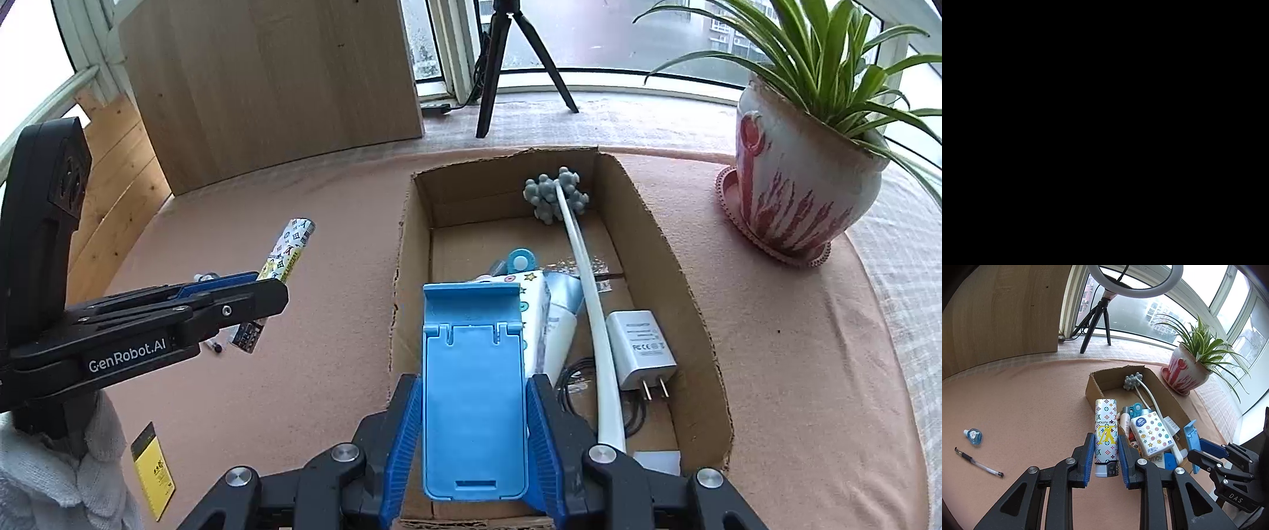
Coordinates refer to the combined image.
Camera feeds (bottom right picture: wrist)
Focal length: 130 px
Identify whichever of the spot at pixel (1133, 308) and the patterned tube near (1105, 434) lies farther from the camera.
the spot at pixel (1133, 308)

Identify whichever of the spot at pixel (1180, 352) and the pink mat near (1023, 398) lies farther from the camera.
the spot at pixel (1180, 352)

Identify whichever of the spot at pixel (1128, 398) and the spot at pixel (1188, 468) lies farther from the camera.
the spot at pixel (1128, 398)

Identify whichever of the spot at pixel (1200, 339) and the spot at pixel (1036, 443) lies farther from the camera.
the spot at pixel (1200, 339)

